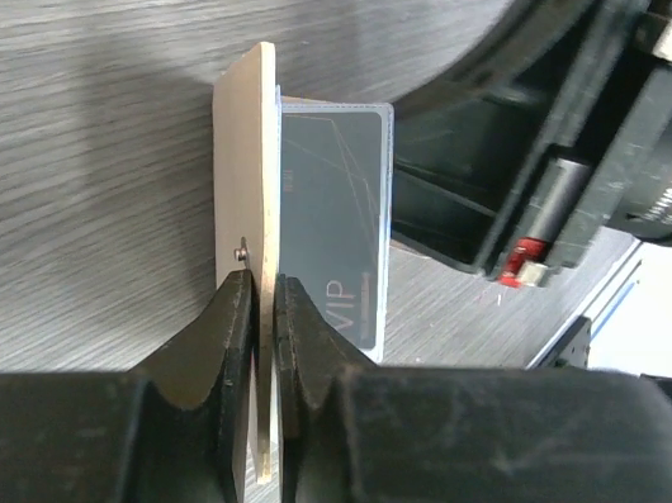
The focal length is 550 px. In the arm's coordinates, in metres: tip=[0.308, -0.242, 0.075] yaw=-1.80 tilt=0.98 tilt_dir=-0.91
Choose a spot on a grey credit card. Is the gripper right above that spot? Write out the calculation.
Grey credit card: pixel (335, 134)
Spot straight below the gripper: (143, 246)
Offset right in the image ≈ 0.035 m
Offset up in the image ≈ 0.040 m
Image right, in the arm's axes = (cos(yaw), sin(yaw)) = (cos(-1.80), sin(-1.80)) = (-0.227, -0.974)
Image up, in the arm's axes = (-sin(yaw), cos(yaw)) = (0.974, -0.227)
Move = offset right * image right + offset up * image up = 0.035 * (-0.227, -0.974) + 0.040 * (0.974, -0.227) = (0.031, -0.043) m
Goal = tip + move = (0.308, -0.242) + (0.031, -0.043) = (0.339, -0.285) m
Distance to move = sqrt(0.031^2 + (-0.043)^2) = 0.053 m
Lined up (within 0.02 m)? 0.053 >= 0.02, so no
